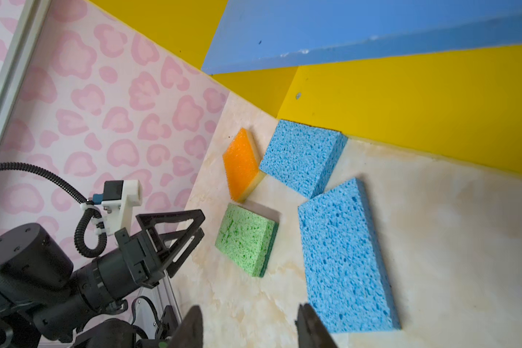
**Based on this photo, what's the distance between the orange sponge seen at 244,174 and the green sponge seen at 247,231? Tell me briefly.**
Best guess: 0.091 meters.

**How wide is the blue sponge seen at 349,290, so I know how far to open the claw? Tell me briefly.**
Somewhere near 0.073 meters.

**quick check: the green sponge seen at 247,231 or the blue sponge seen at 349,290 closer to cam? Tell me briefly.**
The blue sponge.

